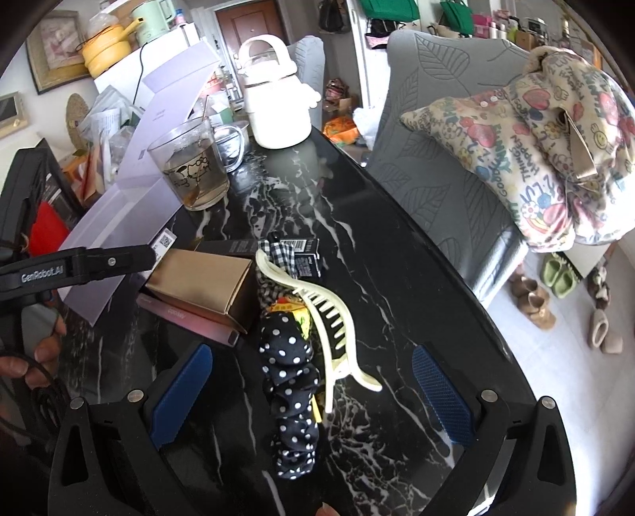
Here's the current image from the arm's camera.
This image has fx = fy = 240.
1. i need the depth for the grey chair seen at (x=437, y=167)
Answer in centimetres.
34
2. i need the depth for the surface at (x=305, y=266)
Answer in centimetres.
19
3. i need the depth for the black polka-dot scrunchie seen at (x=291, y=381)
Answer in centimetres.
11
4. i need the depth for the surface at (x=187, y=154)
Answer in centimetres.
23
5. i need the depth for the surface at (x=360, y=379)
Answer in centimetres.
13
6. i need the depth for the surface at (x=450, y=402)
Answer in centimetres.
7
